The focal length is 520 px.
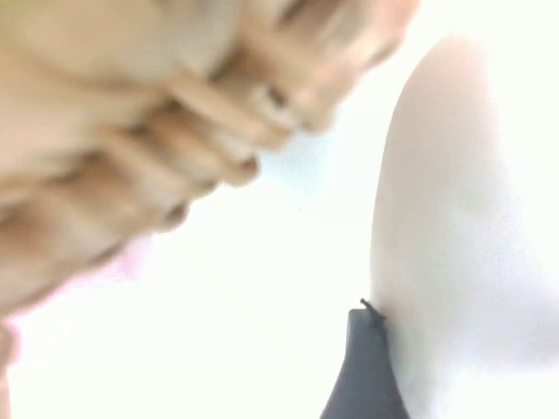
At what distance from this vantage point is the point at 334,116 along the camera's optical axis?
158 mm

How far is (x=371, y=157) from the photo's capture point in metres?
0.163

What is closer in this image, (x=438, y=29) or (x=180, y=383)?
(x=438, y=29)

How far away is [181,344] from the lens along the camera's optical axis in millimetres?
175

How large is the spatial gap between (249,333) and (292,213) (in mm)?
44

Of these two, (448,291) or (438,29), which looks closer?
(448,291)

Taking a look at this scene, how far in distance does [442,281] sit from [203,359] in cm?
9.8

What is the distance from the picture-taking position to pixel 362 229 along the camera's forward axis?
0.557 ft

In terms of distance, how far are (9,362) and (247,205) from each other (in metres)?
0.091

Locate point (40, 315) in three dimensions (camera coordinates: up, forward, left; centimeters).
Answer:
(-3.3, 16.7, 7.4)

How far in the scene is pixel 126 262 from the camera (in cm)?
16.5

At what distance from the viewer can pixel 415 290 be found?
0.111 m

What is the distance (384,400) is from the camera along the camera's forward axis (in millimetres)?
79

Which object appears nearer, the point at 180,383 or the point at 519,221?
the point at 519,221

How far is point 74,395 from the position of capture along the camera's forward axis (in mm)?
177

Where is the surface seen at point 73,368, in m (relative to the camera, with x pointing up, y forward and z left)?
(-0.052, 0.174, 0.067)

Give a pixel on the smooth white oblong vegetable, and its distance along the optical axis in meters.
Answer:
(450,232), 0.107 meters
